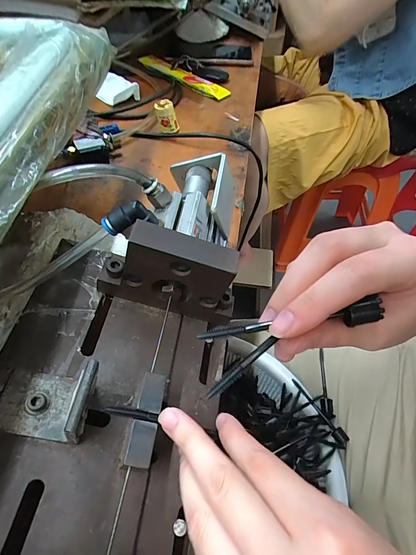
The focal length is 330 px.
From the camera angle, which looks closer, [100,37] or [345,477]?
[100,37]

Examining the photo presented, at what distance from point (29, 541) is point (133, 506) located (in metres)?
0.052

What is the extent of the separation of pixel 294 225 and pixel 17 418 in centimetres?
101.3

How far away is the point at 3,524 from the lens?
16.7 cm

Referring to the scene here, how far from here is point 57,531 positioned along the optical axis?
0.170 metres

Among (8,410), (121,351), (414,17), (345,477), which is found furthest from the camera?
(414,17)

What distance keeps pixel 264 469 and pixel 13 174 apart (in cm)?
20.2

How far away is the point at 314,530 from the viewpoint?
117 mm

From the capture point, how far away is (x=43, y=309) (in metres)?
0.229

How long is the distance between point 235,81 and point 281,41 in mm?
665

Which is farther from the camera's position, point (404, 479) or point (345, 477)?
point (345, 477)

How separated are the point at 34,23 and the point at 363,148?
667 mm

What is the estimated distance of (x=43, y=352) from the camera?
0.214 meters

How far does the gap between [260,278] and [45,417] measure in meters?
0.828

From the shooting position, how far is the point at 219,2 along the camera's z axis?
0.674m

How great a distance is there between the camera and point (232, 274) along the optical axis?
208 millimetres

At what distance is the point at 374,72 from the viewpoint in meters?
0.679

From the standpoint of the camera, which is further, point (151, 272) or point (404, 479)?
point (404, 479)

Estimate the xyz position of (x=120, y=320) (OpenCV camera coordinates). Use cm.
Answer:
(-6.4, 3.2, 24.2)

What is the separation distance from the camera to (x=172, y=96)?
0.531m

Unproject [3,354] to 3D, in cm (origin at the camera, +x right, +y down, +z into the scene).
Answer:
(-12.9, 4.9, 20.7)

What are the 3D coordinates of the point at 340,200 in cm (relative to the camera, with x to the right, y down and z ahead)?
(56.3, -32.5, 138.8)

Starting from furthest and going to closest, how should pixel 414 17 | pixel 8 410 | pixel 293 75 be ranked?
1. pixel 293 75
2. pixel 414 17
3. pixel 8 410
